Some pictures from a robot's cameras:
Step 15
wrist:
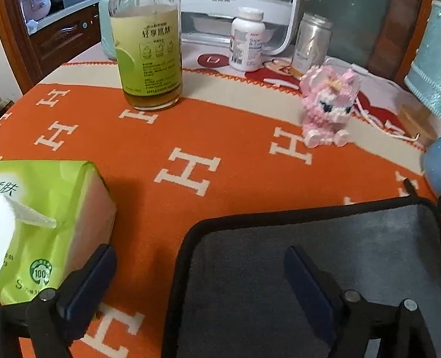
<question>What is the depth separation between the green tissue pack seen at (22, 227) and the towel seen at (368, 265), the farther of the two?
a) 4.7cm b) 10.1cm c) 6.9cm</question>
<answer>c</answer>
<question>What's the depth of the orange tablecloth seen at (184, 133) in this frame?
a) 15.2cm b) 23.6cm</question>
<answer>b</answer>
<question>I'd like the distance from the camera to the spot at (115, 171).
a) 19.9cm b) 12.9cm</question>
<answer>a</answer>
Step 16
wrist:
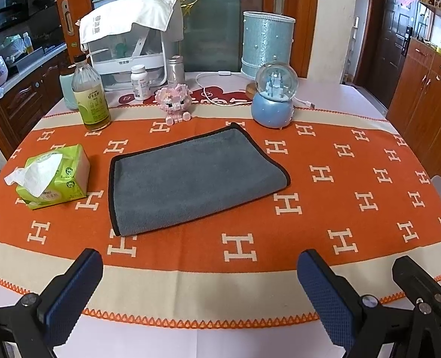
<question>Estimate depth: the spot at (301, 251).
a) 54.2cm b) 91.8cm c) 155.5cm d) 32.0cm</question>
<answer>d</answer>
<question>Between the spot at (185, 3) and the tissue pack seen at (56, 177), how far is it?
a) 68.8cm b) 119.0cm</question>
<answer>a</answer>
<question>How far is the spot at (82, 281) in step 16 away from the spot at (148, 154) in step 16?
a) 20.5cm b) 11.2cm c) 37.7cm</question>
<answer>c</answer>
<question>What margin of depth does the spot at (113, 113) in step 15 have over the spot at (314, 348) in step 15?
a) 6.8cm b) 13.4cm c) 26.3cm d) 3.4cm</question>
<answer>b</answer>
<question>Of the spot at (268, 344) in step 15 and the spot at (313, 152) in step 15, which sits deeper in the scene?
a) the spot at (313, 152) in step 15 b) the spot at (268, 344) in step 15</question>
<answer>a</answer>
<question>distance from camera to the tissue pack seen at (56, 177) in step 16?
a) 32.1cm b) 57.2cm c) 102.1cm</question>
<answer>a</answer>
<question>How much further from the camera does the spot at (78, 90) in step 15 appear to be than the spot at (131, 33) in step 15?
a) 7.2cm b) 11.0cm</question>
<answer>b</answer>
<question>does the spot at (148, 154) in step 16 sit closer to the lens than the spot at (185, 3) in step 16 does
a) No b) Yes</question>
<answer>b</answer>
